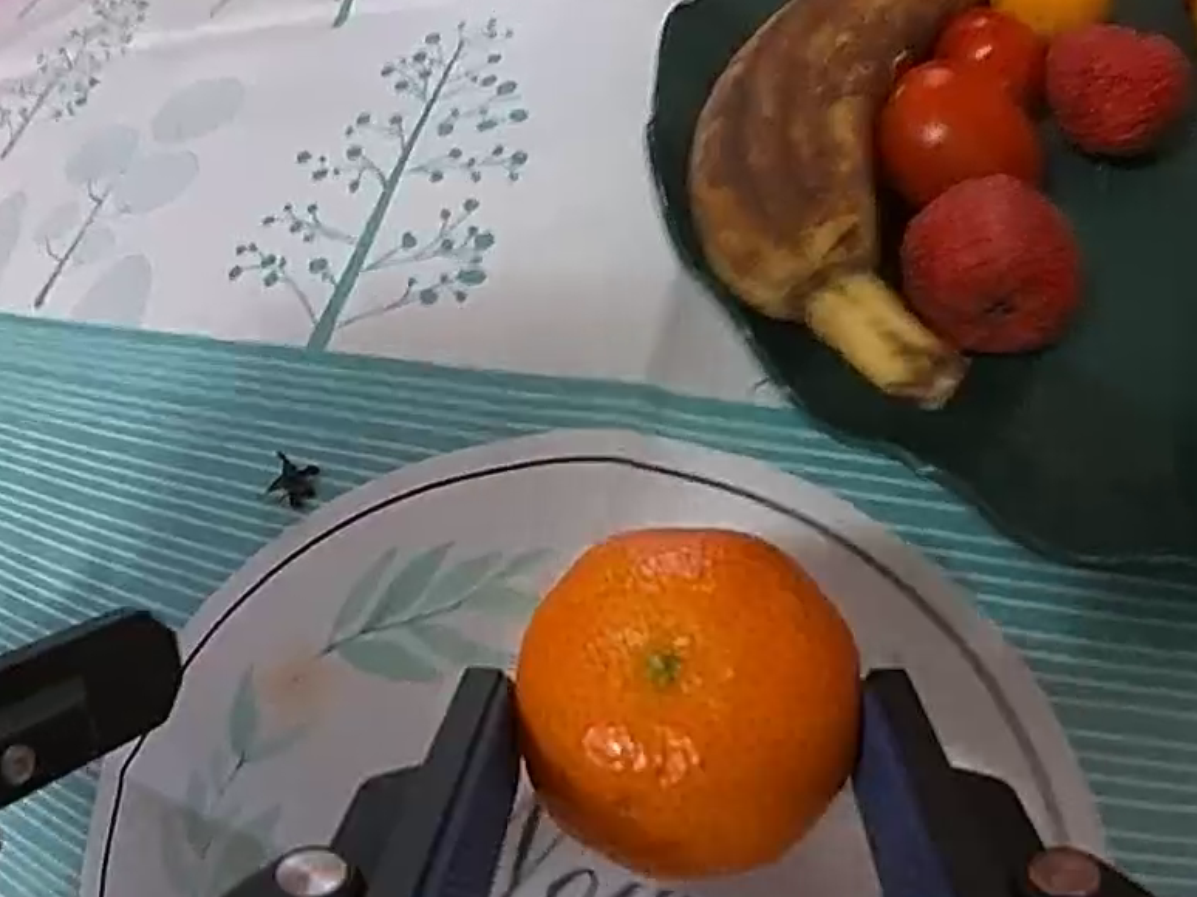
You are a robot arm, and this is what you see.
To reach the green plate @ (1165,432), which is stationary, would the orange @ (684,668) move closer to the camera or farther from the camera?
farther

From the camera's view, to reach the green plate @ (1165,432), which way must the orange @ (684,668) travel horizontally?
right

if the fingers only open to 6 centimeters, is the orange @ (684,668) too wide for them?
no

